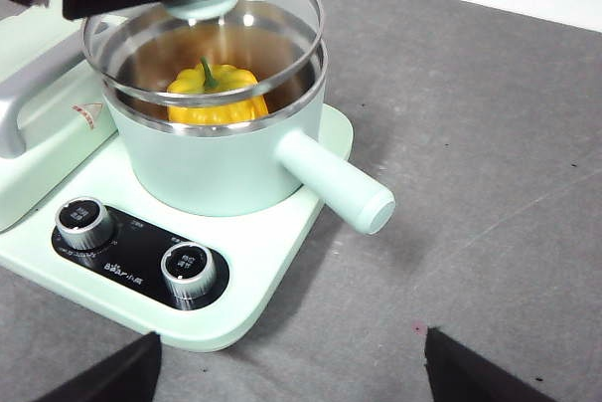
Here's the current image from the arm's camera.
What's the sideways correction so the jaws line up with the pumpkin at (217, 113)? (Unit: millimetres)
Left 48 mm
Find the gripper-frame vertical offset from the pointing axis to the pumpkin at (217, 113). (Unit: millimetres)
Up 42 mm
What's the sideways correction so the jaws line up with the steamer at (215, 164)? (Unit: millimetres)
Left 50 mm
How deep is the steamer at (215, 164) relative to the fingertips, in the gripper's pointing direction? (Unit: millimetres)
184 mm
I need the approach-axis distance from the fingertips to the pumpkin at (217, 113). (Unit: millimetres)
191 mm
